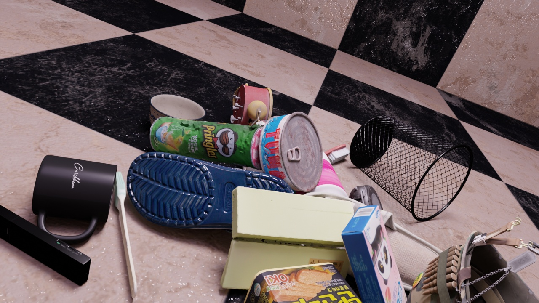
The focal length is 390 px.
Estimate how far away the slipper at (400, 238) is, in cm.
60.3
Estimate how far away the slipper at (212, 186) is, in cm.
58.6
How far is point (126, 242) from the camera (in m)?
0.507
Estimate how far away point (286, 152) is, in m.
0.612
